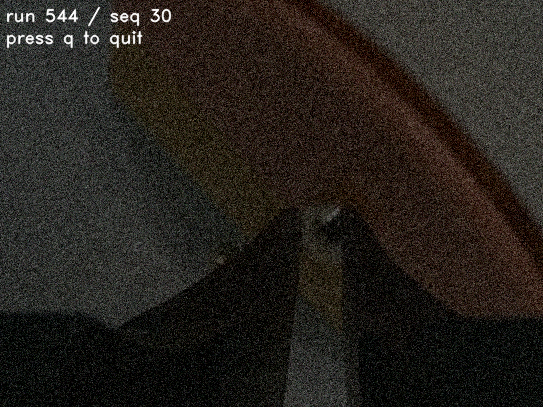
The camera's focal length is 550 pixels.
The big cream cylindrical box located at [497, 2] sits 0.161 metres from the camera.
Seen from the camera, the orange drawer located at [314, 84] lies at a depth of 0.158 metres.
